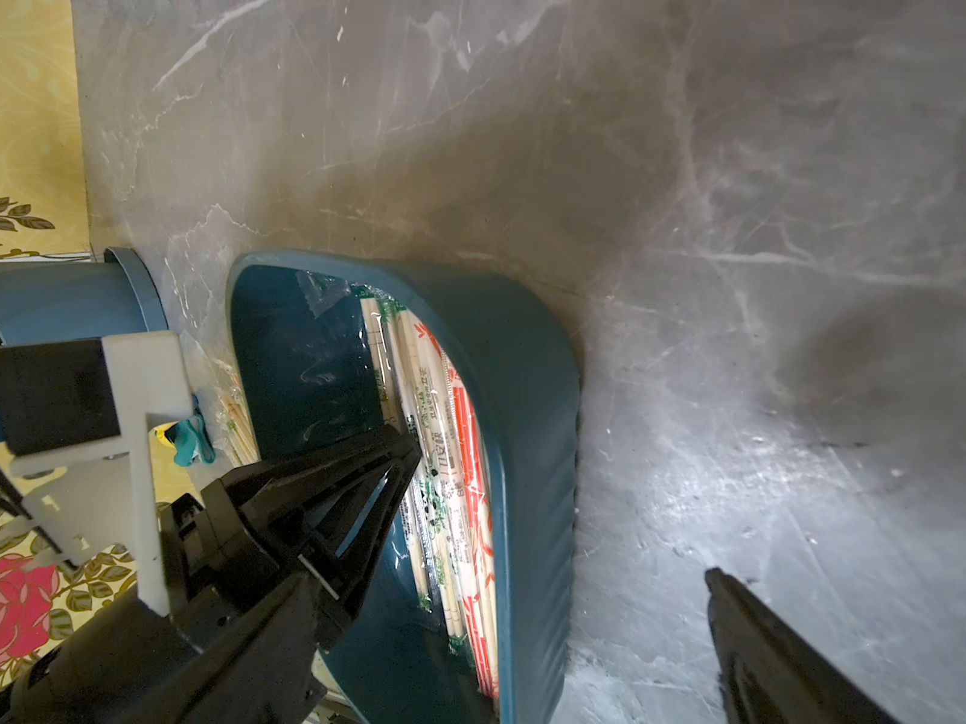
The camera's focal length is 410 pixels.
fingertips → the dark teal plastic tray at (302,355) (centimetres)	17.1
